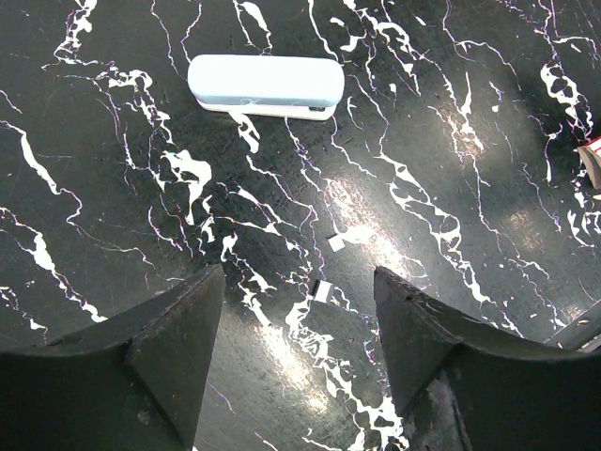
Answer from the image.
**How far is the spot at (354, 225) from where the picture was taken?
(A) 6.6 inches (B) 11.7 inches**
(B)

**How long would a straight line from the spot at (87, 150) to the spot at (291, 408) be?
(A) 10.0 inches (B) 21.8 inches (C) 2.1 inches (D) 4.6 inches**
(A)

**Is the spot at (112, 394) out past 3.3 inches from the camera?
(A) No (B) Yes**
(A)

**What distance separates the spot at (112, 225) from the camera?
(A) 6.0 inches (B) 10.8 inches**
(B)

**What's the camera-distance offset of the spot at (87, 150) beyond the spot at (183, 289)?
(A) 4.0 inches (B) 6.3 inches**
(B)

